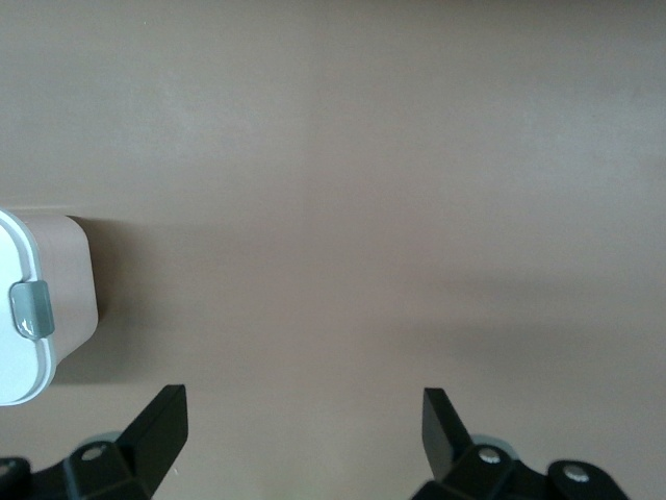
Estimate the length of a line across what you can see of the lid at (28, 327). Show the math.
Actual size: about 20.2 cm
Endpoints: (28, 228), (28, 400)
Apparent size = 400 - 228 = 172 px
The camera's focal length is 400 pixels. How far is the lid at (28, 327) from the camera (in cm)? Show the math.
Distance = focal length * actual size / apparent size = 400 * 20.2 / 172 = 47.0 cm
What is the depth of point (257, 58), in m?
0.538
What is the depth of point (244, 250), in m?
0.583
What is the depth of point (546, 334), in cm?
58.9
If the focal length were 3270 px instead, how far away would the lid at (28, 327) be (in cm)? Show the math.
Distance = focal length * actual size / apparent size = 3270 * 20.2 / 172 = 384.0 cm
